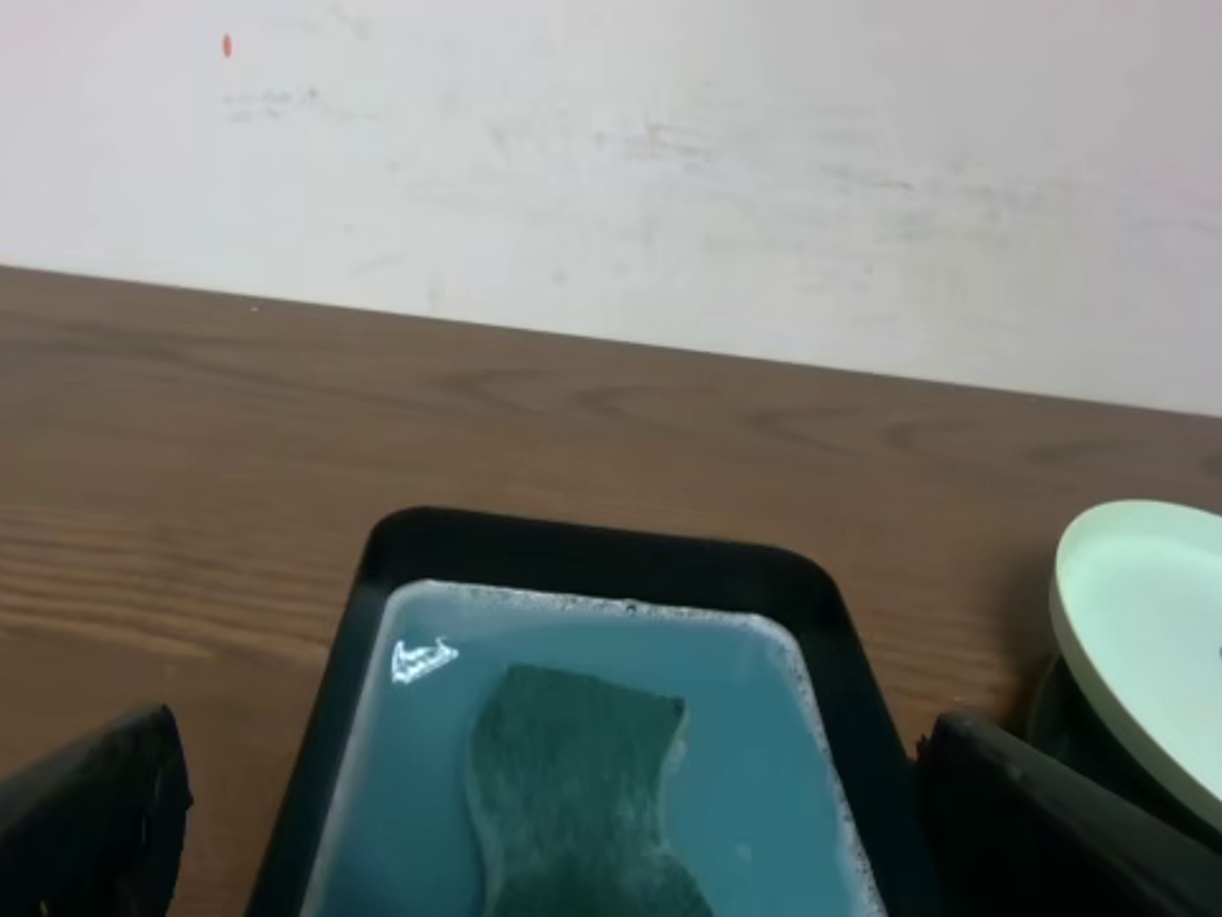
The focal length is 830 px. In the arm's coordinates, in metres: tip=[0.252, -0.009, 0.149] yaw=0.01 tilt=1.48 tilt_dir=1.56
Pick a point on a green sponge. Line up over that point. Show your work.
Green sponge: pixel (574, 737)
Going straight down, the gripper lands: below the picture
Gap right in the picture ≈ 0.028 m
Gap up in the picture ≈ 0.122 m
Picture right, in the arm's axes = (cos(yaw), sin(yaw)) = (cos(0.01), sin(0.01)) = (1.000, 0.010)
Picture up, in the arm's axes = (-sin(yaw), cos(yaw)) = (-0.010, 1.000)
Move = gap right × picture right + gap up × picture up = 0.028 × (1.000, 0.010) + 0.122 × (-0.010, 1.000) = (0.027, 0.122) m
Target = tip + move = (0.252, -0.009) + (0.027, 0.122) = (0.279, 0.113) m
Distance to move = √(0.027² + 0.122²) = 0.125 m
Already lined up (within 0.02 m)? 0.125 ≥ 0.02, so no
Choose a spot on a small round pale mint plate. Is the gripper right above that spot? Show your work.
Small round pale mint plate: pixel (1205, 622)
Going straight down, the gripper lands: below the picture
Gap right in the picture ≈ 0.313 m
Gap up in the picture ≈ 0.210 m
Picture right, in the arm's axes = (cos(yaw), sin(yaw)) = (cos(0.01), sin(0.01)) = (1.000, 0.010)
Picture up, in the arm's axes = (-sin(yaw), cos(yaw)) = (-0.010, 1.000)
Move = gap right × picture right + gap up × picture up = 0.313 × (1.000, 0.010) + 0.210 × (-0.010, 1.000) = (0.311, 0.213) m
Target = tip + move = (0.252, -0.009) + (0.311, 0.213) = (0.563, 0.204) m
Distance to move = √(0.311² + 0.213²) = 0.377 m
Lined up (within 0.02 m)? 0.377 ≥ 0.02, so no
